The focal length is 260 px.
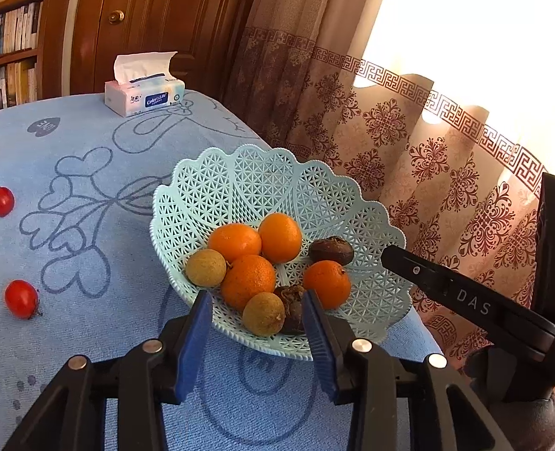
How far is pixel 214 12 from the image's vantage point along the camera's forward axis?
2.870ft

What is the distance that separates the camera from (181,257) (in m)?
0.173

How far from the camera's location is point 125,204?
221mm

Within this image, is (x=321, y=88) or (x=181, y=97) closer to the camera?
(x=181, y=97)

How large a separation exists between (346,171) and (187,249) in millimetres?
647

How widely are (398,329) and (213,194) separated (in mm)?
215

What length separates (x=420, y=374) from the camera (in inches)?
2.56

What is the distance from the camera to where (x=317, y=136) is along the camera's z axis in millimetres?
830

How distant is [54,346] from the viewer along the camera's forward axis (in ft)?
0.360

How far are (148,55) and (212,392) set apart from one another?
1.577 ft

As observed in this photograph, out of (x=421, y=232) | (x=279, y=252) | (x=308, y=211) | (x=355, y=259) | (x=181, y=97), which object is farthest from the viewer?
(x=421, y=232)

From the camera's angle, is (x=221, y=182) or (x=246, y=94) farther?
(x=246, y=94)

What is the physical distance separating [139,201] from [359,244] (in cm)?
22.3

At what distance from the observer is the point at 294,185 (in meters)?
0.282

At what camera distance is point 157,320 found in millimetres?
157

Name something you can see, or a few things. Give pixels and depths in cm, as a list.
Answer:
- pale green lattice basket [216, 178]: 24.3 cm
- tissue pack [144, 93]: 35.1 cm

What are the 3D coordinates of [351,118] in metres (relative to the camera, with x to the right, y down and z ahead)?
(0.203, -0.288, 0.647)

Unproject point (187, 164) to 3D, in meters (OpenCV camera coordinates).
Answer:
(-0.076, -0.052, 0.210)
